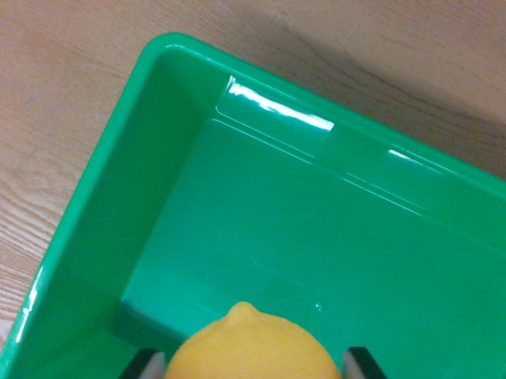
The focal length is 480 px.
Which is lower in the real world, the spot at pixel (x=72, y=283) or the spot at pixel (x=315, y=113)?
the spot at pixel (x=72, y=283)
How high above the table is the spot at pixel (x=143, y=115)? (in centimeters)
11.5 cm
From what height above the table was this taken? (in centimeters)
45.3 cm
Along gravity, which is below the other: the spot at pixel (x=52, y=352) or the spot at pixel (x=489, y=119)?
the spot at pixel (x=489, y=119)
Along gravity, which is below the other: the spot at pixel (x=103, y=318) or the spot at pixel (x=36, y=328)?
the spot at pixel (x=103, y=318)
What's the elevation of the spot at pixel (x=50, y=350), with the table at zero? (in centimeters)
8.5 cm
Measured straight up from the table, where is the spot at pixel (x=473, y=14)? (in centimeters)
0.0 cm
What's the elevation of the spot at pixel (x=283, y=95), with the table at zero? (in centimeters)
12.8 cm
